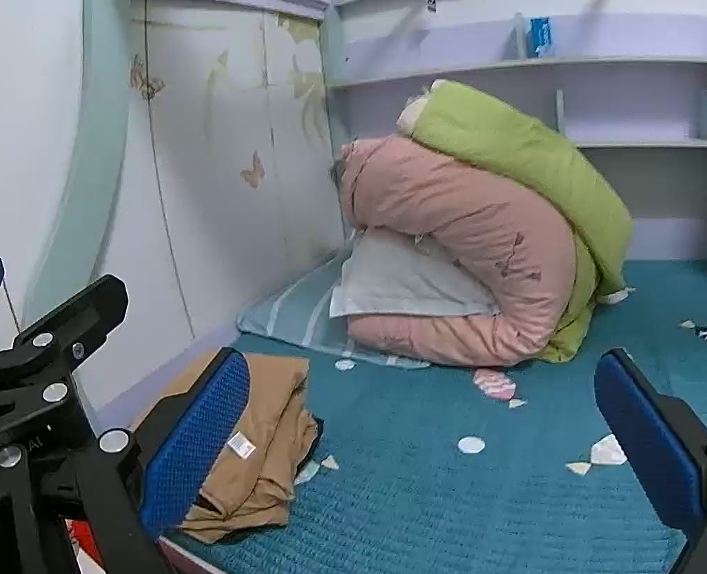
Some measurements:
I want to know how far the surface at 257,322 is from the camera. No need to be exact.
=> approximately 105 cm
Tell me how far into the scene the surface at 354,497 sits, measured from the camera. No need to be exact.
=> approximately 58 cm
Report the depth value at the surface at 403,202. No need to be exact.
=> approximately 85 cm
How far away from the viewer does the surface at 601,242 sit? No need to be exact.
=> approximately 79 cm
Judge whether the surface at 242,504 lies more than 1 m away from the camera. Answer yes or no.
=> no
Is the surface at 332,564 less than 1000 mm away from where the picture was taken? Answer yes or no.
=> yes
